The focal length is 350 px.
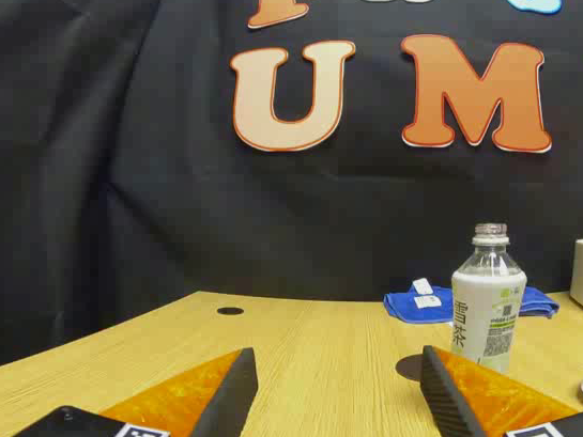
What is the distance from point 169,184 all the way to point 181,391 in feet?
2.694

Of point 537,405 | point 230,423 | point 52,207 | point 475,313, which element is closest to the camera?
point 537,405

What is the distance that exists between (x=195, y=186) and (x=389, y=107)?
1.767ft

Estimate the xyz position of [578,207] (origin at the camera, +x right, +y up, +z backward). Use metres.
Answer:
(0.693, 0.022, -0.621)

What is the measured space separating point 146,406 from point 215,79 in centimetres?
93.8

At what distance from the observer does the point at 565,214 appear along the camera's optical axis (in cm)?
63.7

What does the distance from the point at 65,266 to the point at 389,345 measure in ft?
2.349

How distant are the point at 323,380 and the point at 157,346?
25.9 cm

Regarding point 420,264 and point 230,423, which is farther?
point 420,264

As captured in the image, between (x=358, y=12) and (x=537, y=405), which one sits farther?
(x=358, y=12)

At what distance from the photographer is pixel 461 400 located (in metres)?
0.094

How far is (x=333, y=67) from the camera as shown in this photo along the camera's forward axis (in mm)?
796

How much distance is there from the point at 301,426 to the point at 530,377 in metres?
0.291

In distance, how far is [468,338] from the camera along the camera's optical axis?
23.3 centimetres

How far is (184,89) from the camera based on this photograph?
0.867m

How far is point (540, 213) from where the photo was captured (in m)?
0.663

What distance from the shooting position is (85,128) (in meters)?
0.726

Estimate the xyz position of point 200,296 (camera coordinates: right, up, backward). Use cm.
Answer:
(-23.2, -22.2, -82.2)

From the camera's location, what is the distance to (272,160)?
2.734 ft

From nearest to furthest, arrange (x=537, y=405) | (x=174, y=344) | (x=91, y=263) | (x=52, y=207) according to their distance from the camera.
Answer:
(x=537, y=405), (x=174, y=344), (x=52, y=207), (x=91, y=263)

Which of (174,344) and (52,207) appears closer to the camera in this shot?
(174,344)

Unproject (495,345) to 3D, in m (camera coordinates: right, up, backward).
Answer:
(0.158, -0.118, -0.219)

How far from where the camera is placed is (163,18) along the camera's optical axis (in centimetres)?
88.5
